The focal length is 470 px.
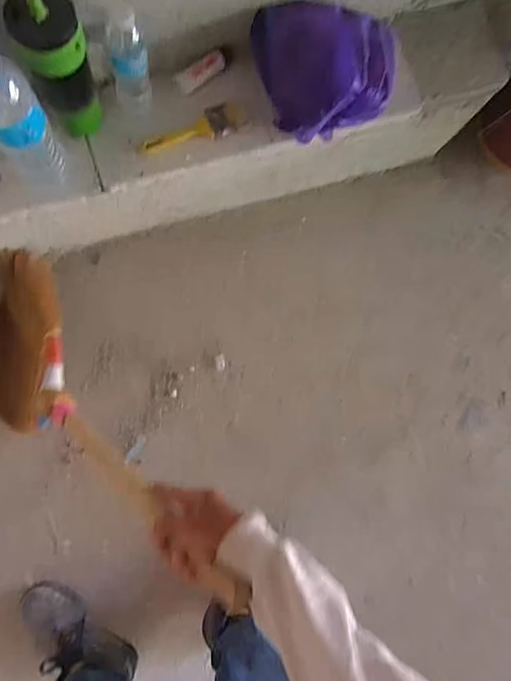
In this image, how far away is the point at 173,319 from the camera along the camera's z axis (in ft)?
3.398

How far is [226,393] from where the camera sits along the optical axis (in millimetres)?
1028

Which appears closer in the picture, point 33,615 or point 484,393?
point 33,615

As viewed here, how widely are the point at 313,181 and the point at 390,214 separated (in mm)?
203

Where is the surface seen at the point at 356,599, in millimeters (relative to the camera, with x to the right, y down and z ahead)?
(220, 566, 1034)

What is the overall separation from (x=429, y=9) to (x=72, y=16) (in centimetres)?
67.4

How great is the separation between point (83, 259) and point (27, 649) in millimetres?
791

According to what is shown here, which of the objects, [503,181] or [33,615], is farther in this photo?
[503,181]

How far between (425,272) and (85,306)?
792 mm

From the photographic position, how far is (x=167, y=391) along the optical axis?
1.008 m

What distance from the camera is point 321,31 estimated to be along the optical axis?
2.380ft

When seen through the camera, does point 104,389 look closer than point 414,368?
Yes

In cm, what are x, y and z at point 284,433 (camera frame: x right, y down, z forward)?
(6.5, 20.9, 105.7)

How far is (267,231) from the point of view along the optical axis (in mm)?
1072

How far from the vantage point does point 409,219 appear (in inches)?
44.48

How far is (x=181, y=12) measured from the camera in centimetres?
66.6

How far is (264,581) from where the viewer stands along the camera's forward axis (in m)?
0.390

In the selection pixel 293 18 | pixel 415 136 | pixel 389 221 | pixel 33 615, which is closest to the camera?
pixel 293 18

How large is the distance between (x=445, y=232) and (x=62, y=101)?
886 millimetres

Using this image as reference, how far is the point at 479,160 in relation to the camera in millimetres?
1166

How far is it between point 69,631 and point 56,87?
943mm

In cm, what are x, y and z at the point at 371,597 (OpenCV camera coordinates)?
(25.6, 56.5, 104.2)

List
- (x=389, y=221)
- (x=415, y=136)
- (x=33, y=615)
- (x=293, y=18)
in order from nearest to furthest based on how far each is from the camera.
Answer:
(x=293, y=18) < (x=33, y=615) < (x=415, y=136) < (x=389, y=221)
